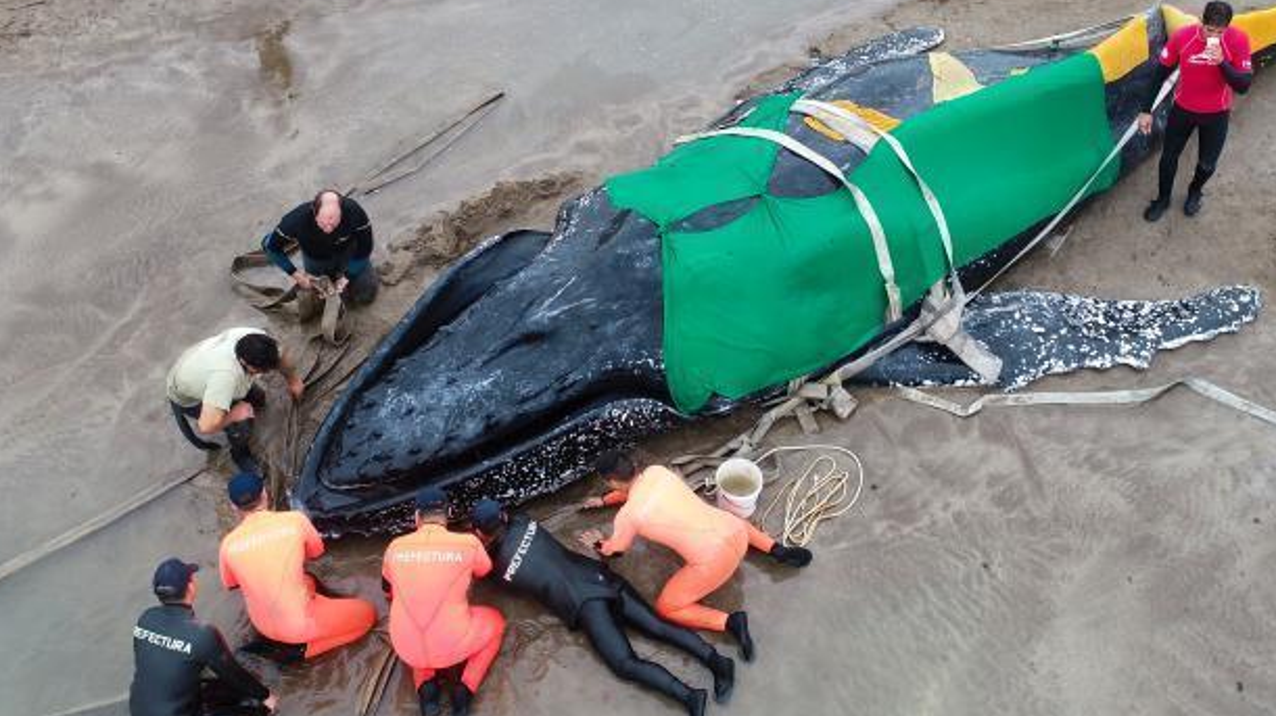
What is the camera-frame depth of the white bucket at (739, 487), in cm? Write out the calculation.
Edges: (740, 457), (740, 517)
Physical size across the line of sight ≈ 32.4 cm
Size in the image = 517 − 457 = 60 px
Focal length ≈ 1120 px
Distance = focal length × physical size ÷ size in the image = 1120 × 32.4 ÷ 60 = 604.8 cm
